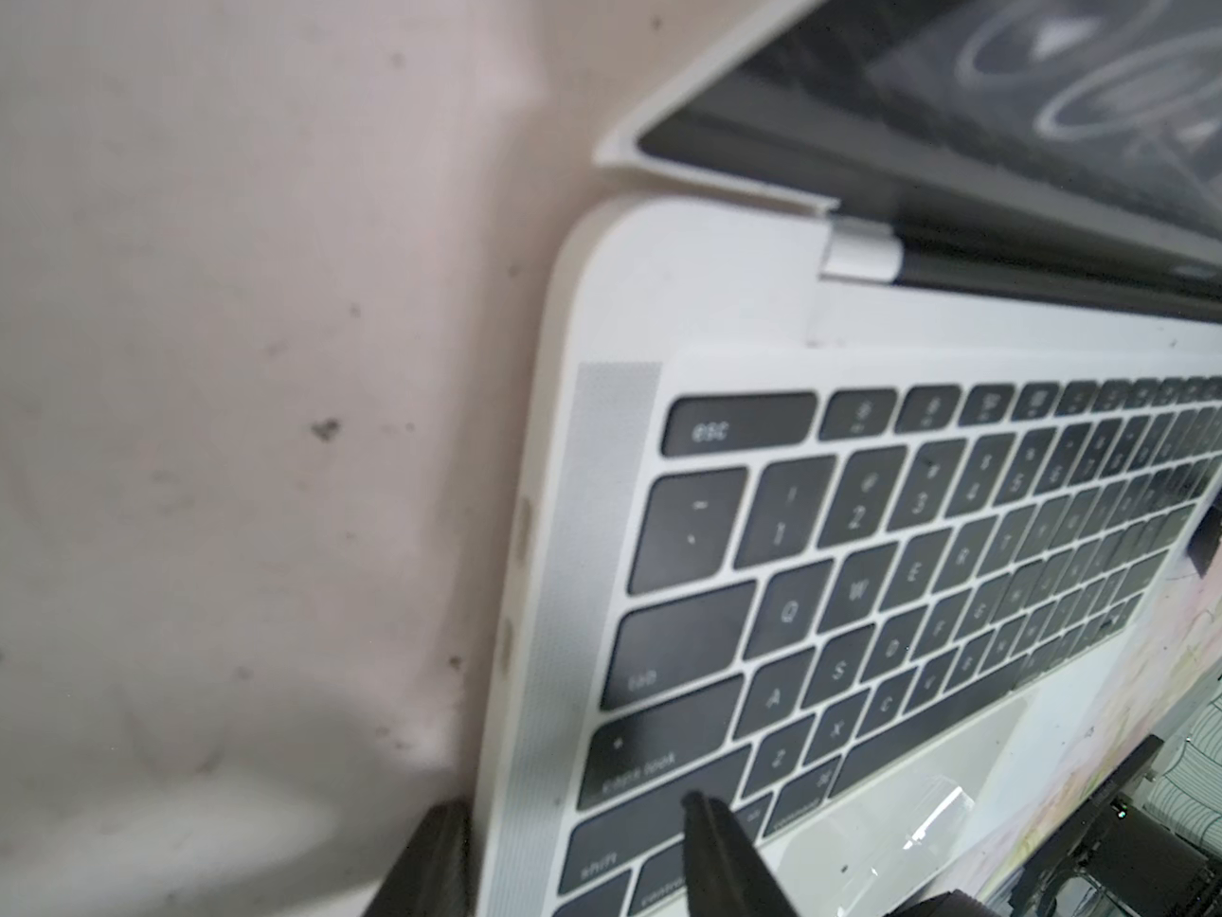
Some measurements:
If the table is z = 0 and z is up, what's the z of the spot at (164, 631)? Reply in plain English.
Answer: Its height is 0.0 inches.
